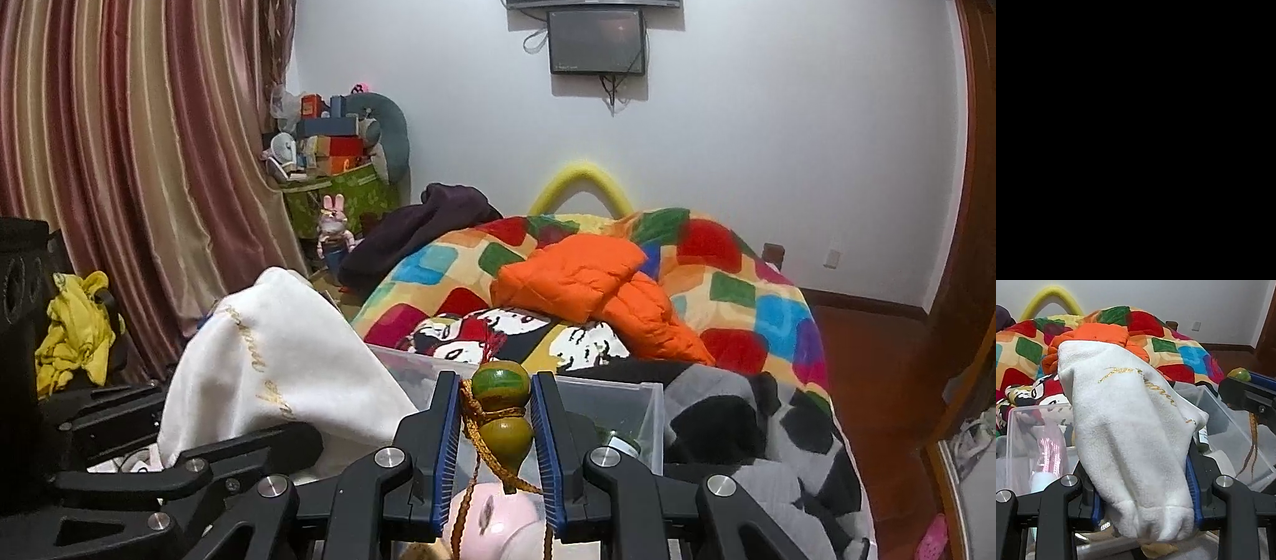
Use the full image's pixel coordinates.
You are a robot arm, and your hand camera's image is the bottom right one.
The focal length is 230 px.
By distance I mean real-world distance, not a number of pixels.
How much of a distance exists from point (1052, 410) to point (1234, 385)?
18.7 centimetres

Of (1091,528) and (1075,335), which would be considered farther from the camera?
(1075,335)

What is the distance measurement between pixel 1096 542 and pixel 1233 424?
0.666 feet

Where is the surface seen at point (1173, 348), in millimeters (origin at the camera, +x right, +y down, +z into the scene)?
(136, -262, 792)

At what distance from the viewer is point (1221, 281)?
65.80 inches

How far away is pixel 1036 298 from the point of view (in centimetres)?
135.0

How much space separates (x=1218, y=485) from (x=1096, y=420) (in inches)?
1.98

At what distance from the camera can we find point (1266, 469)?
21.6 cm

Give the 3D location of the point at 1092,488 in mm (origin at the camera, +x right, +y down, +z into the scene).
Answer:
(-16, 26, 80)

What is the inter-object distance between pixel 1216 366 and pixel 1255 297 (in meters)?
1.835

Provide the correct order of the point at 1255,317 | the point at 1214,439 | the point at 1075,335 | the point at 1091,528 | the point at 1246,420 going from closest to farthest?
the point at 1091,528 → the point at 1214,439 → the point at 1246,420 → the point at 1075,335 → the point at 1255,317

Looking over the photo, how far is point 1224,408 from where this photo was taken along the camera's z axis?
0.902 ft

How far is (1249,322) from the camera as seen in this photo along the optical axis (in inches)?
82.60

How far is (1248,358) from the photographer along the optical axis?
7.295 ft

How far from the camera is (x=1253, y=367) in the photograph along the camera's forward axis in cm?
206.1

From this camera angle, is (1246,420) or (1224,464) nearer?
(1224,464)

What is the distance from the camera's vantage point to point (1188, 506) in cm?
7.7

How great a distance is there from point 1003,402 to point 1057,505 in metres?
0.478

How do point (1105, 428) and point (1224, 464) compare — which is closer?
point (1105, 428)

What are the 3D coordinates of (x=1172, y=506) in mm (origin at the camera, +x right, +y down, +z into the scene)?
(13, 32, 77)

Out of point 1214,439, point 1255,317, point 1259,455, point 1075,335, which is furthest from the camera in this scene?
point 1255,317

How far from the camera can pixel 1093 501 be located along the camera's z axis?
0.247ft

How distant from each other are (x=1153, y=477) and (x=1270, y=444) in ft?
1.119
